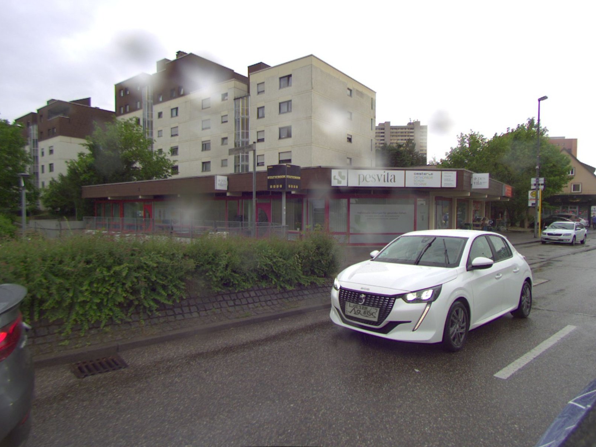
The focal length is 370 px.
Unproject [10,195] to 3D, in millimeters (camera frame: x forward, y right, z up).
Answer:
(40755, -32663, 3067)

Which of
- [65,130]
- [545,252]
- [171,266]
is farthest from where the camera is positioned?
[65,130]

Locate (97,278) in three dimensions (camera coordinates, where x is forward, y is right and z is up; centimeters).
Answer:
(477, -264, -69)

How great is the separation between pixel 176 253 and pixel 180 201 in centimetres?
2305

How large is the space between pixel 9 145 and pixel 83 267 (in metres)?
39.6

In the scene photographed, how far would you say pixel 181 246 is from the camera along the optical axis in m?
6.07

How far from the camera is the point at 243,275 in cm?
649

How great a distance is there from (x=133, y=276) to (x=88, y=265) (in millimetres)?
576

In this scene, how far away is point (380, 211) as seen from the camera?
20.3m

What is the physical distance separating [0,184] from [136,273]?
1806 inches

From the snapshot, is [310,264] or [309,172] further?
[309,172]

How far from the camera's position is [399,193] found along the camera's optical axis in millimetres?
20409

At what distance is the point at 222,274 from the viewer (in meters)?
6.03

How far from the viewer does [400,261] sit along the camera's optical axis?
5.27 m

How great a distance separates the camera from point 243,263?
21.3 ft

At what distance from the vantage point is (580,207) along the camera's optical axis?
5211 cm

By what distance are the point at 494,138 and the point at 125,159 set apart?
132 ft

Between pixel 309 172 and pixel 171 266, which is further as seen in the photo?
pixel 309 172

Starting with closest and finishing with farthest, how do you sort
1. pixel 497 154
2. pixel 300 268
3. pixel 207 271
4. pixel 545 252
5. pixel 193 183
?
pixel 207 271 → pixel 300 268 → pixel 545 252 → pixel 193 183 → pixel 497 154

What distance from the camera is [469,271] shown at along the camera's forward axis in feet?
16.1

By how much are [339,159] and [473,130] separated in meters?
15.8

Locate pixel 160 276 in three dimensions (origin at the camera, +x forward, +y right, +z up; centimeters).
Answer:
(537, -202, -75)

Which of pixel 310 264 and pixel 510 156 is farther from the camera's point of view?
pixel 510 156
